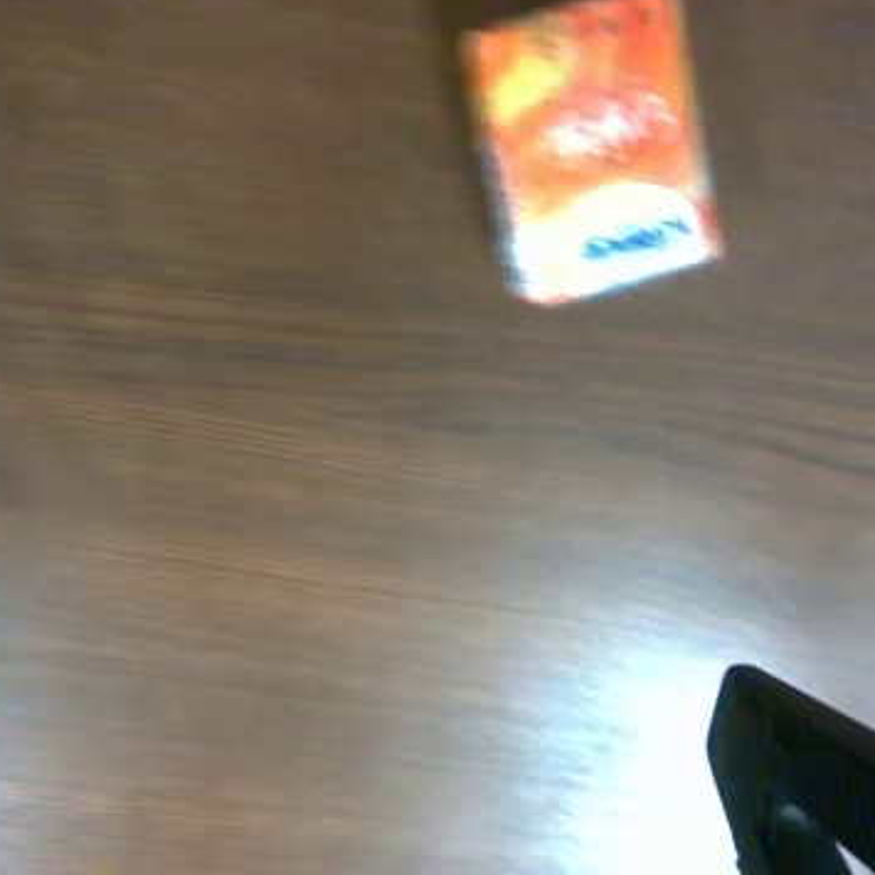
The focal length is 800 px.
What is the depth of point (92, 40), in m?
0.24
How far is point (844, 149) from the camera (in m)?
0.24
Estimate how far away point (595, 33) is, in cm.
20.8
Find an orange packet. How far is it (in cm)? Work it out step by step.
Pixel: (587, 126)
Edges: (490, 166), (695, 125)
Size in the image = sqrt((695 - 490)^2 + (166 - 125)^2) = 209 px
True size ≈ 5.5 cm
Distance = focal length * true size / size in the image = 800 * 5.5 / 209 = 21.1 cm
